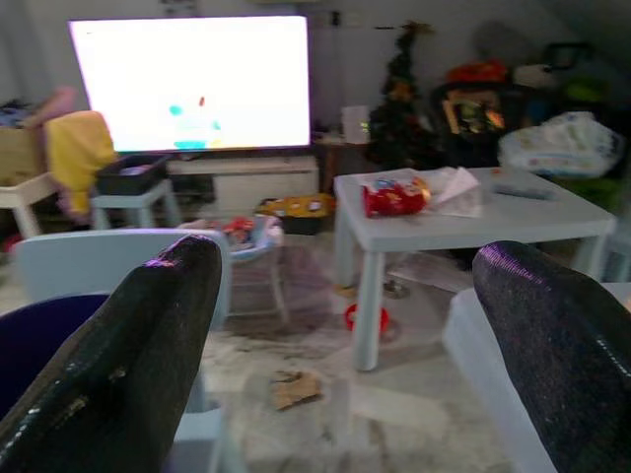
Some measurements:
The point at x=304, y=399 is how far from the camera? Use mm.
1105mm
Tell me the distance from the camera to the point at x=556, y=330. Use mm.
71mm
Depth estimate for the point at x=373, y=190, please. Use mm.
1102mm
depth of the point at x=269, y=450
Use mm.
977mm
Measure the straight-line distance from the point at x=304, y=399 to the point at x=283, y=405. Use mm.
59mm
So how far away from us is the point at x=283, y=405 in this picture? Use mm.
1085mm
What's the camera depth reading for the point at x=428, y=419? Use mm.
1036mm
